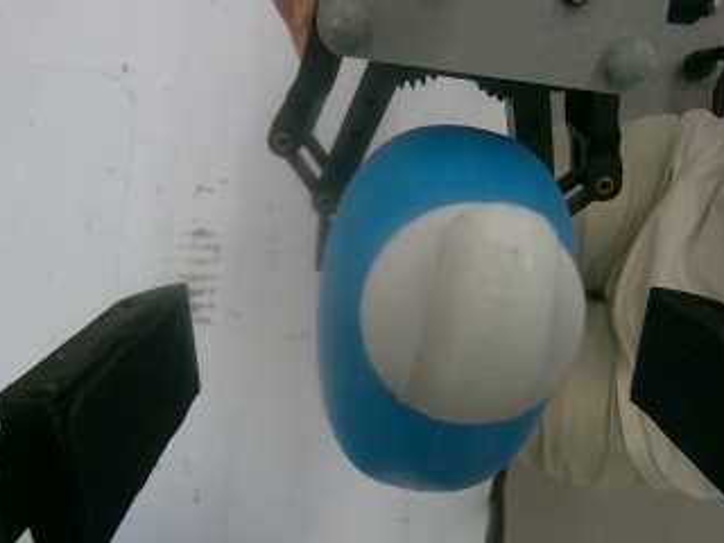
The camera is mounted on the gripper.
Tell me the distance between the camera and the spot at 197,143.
380 millimetres.

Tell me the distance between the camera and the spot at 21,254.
382 millimetres.

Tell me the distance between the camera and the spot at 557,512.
1029 millimetres.

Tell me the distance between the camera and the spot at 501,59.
127 millimetres.

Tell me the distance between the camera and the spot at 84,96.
382 millimetres.

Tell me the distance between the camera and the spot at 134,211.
381 millimetres.

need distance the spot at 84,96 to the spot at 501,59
368 millimetres.

